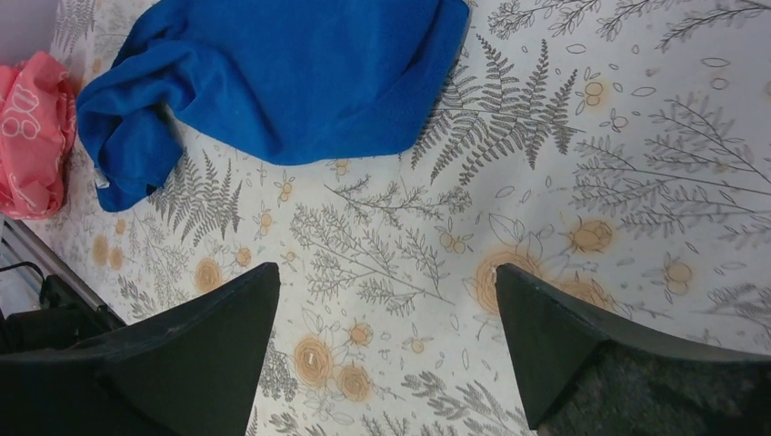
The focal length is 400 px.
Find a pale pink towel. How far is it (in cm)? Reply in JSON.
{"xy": [35, 90], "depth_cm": 48.2}
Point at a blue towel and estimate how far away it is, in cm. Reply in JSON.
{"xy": [304, 79], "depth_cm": 32.1}
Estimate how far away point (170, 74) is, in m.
0.393
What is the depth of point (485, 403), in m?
0.249
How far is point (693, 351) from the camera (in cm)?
6.8
